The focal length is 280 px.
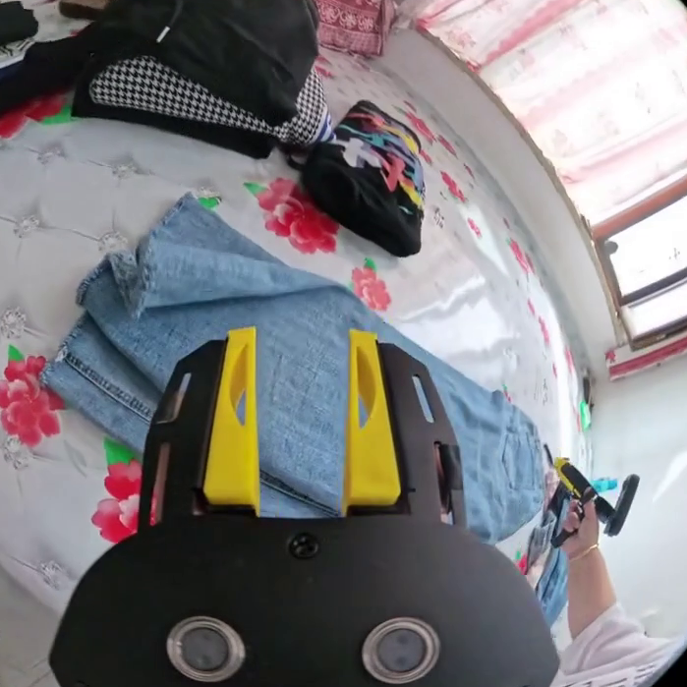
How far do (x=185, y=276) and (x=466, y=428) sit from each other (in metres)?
0.52

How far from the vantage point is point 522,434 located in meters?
0.65

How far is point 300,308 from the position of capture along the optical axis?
0.36m

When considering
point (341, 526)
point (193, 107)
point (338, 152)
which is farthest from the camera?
point (338, 152)

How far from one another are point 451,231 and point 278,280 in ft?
2.24

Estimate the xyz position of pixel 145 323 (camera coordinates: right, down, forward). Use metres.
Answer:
(-0.206, -0.019, 0.241)

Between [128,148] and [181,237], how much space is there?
19.3 cm

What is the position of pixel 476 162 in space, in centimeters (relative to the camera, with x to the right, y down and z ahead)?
(85.5, -109.1, 139.2)

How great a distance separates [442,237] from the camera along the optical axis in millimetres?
731

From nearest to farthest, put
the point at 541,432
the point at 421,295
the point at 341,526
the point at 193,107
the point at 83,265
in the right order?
the point at 341,526 < the point at 83,265 < the point at 193,107 < the point at 421,295 < the point at 541,432

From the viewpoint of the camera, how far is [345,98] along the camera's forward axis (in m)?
0.72

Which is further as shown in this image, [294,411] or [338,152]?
[338,152]

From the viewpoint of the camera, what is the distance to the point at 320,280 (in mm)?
379

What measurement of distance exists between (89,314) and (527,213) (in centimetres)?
209.0

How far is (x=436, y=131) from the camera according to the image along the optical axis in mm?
1201

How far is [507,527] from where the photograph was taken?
50.8 centimetres

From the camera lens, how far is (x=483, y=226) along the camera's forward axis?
1.04 m

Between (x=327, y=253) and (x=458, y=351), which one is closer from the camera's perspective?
(x=327, y=253)

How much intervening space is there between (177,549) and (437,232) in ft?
2.70

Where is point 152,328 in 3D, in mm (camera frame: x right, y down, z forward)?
(-199, -14, 244)

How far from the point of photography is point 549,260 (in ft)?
5.18

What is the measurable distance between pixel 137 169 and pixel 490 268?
41.11 inches
